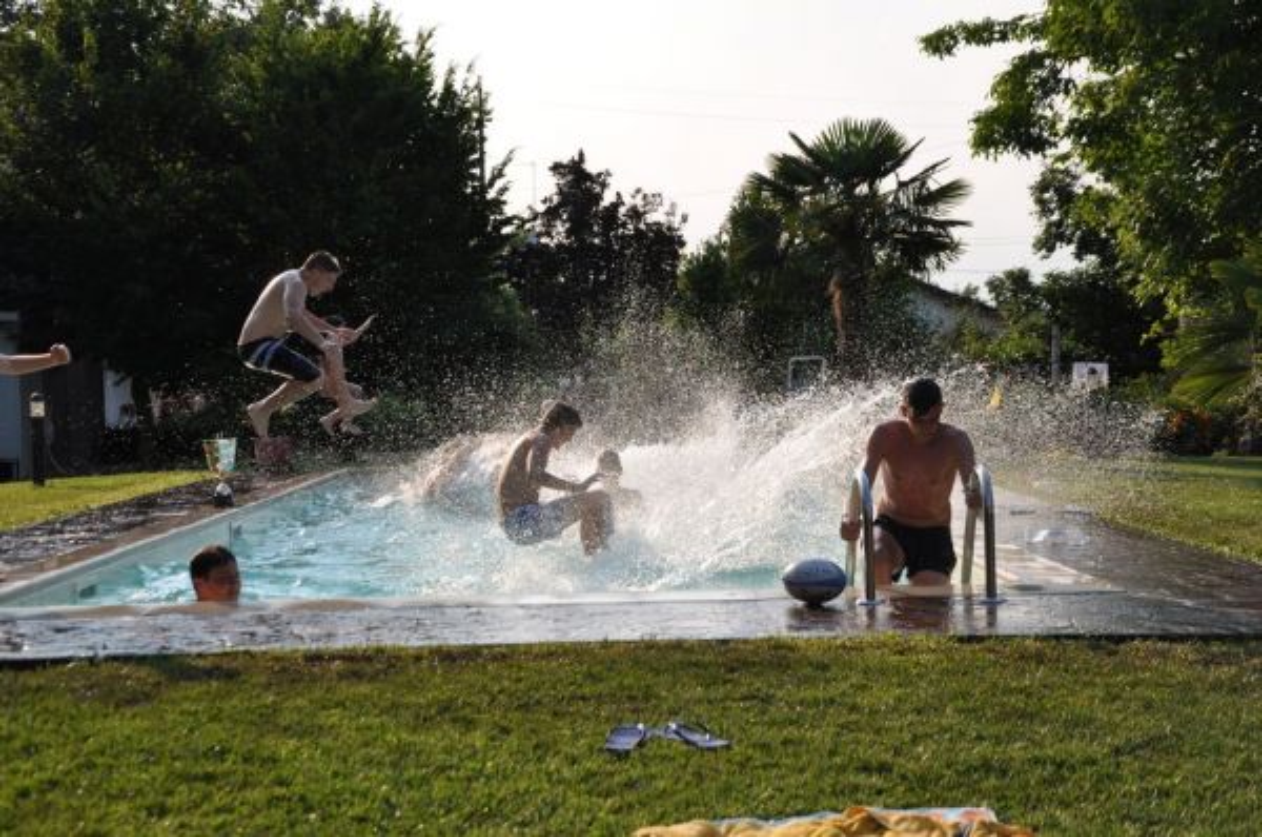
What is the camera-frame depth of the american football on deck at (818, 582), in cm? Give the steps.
Edges: (781, 582), (847, 582)
Physical size across the view ≈ 32.8 cm
Size in the image = 847 − 781 = 66 px
Focal length ≈ 1300 px
Distance = focal length × physical size ÷ size in the image = 1300 × 32.8 ÷ 66 = 646.1 cm
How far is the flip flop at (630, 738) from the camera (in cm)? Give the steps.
Edges: (605, 741), (650, 736)
Physical size across the view ≈ 15.0 cm
Size in the image = √((650 − 605)² + (741 − 736)²) = 45 px
Distance = focal length × physical size ÷ size in the image = 1300 × 15.0 ÷ 45 = 433.3 cm
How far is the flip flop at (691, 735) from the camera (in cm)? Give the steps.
Edges: (663, 726), (728, 747)
Physical size across the view ≈ 22.7 cm
Size in the image = √((728 − 663)² + (747 − 726)²) = 68 px
Distance = focal length × physical size ÷ size in the image = 1300 × 22.7 ÷ 68 = 434.0 cm
